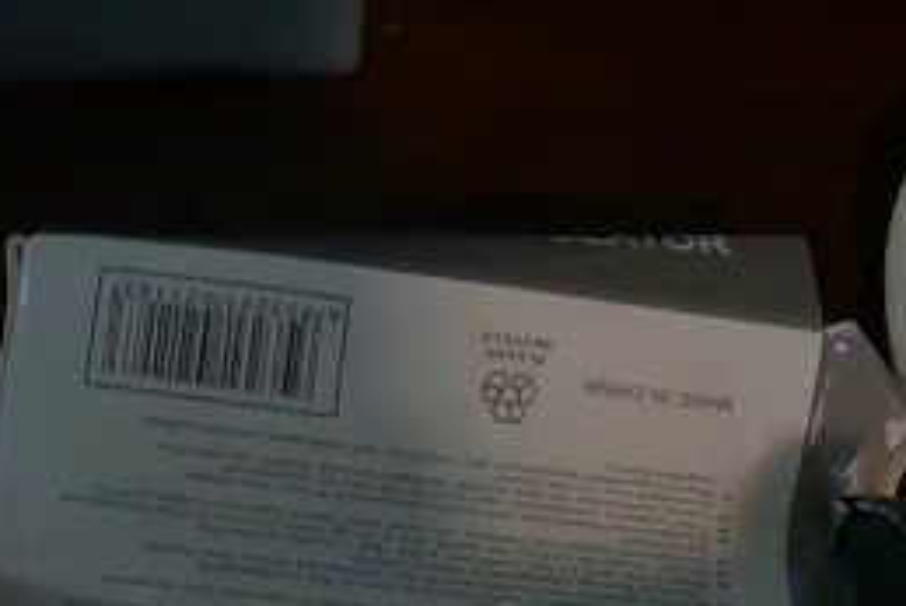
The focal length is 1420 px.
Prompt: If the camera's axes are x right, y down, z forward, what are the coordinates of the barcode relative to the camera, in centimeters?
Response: (-0.2, 0.0, 10.2)

